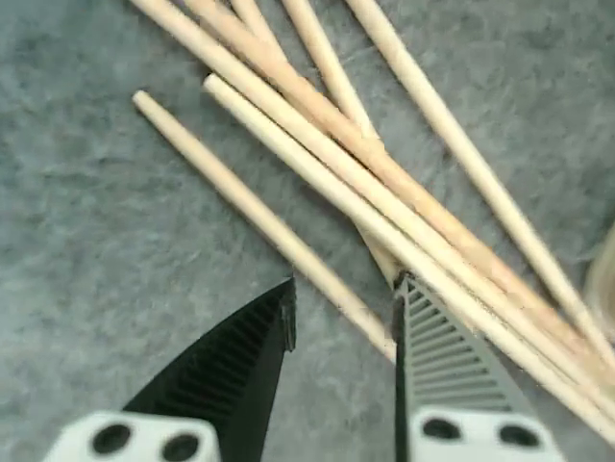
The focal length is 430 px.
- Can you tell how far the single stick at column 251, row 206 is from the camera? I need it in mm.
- About 118 millimetres.
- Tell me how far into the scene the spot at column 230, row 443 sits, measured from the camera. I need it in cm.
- About 7.9 centimetres.
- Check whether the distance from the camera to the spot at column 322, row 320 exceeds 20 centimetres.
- Nope.
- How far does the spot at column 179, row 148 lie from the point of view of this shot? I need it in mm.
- About 117 millimetres.
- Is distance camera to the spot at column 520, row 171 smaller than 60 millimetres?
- Nope.
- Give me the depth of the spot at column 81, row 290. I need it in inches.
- About 4.8 inches.
